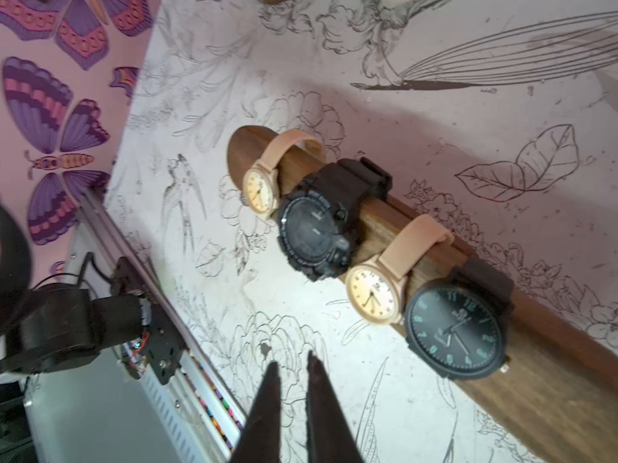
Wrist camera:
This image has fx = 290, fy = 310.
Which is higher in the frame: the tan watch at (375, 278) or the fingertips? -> the tan watch at (375, 278)
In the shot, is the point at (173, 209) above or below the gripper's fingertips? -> above
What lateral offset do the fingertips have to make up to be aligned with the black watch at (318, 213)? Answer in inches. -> 0.5 inches right
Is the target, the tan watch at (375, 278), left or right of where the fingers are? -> right
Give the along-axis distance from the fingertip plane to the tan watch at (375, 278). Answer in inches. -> 2.2 inches
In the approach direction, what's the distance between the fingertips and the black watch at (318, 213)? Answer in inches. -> 3.1 inches
